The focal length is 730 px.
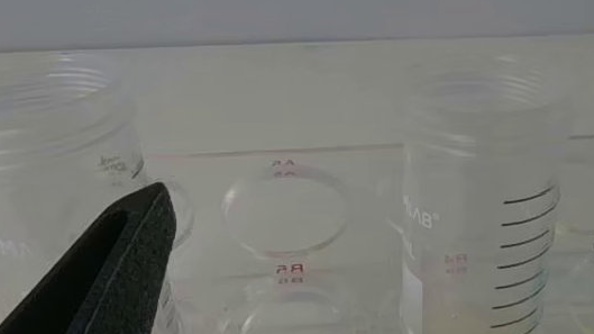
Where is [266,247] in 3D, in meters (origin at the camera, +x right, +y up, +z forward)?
(-0.010, -0.030, 0.266)

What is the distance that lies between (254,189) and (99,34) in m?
0.123

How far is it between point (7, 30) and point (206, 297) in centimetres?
18.3

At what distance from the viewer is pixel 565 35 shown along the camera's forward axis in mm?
362

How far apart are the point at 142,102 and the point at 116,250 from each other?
24.2 centimetres

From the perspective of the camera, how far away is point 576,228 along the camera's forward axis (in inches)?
10.40

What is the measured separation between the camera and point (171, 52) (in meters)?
0.362

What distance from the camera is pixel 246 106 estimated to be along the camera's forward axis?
0.331 meters

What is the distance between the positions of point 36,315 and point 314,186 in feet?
0.662

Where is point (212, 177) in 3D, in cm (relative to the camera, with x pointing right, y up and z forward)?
(-3.2, -0.5, 30.0)

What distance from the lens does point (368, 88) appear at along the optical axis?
1.105 ft

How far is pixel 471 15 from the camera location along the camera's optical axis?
355mm

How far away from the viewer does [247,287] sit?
0.826ft

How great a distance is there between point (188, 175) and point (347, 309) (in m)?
0.096

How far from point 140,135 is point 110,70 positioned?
0.162 ft

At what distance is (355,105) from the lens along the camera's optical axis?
1.074 feet

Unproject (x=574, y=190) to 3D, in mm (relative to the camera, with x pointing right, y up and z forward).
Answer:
(112, -9, 279)

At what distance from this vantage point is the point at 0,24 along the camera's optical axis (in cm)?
35.8
